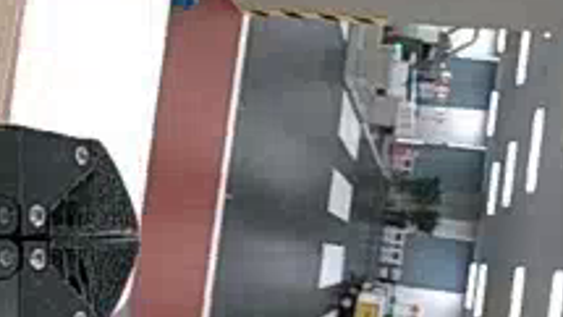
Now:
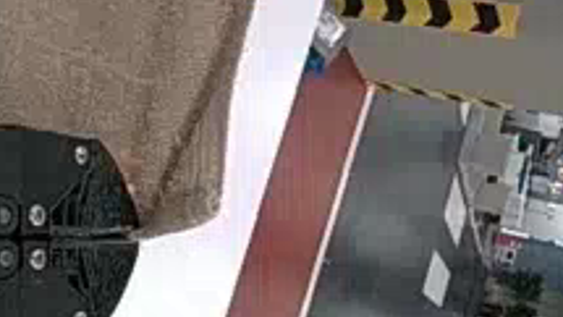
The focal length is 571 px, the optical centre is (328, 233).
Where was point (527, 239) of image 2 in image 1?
[422, 145]
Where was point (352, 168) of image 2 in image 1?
[240, 99]
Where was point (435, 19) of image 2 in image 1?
out of view
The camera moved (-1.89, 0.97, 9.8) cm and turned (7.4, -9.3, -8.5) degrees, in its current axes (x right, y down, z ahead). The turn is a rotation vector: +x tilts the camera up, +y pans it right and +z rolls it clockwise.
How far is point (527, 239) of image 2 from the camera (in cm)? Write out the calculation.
Match in image 1: (422, 145)
Lens distortion: small
With the camera's turn undone = (422, 145) rotated by (-7.4, 9.3, 8.5) degrees = (526, 240)
Shift in x = 526 - 527 = -1 px, too small to triangulate
Estimated depth ≈ 1471.2 cm
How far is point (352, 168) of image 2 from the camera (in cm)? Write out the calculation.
Match in image 1: (240, 99)
Lens distortion: small
With the camera's turn undone = (240, 99) rotated by (-7.4, 9.3, 8.5) degrees = (349, 171)
Shift in x = 349 - 352 = -3 px, too small to triangulate
Estimated depth ≈ 340.5 cm
